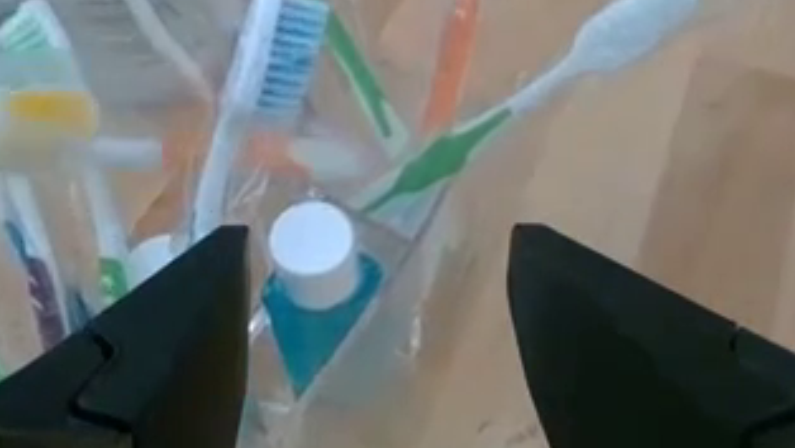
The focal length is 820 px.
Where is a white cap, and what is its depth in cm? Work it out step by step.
Location: (312, 231)
Edges: (302, 203), (328, 308)
Size in the image = sqrt((328 - 302)^2 + (308 - 203)^2) = 108 px
Real size ≈ 2.8 cm
Distance from the camera = focal length * real size / size in the image = 820 * 2.8 / 108 = 21.3 cm
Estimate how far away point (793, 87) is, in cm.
34.8
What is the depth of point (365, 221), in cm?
22.8
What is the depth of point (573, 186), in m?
0.329
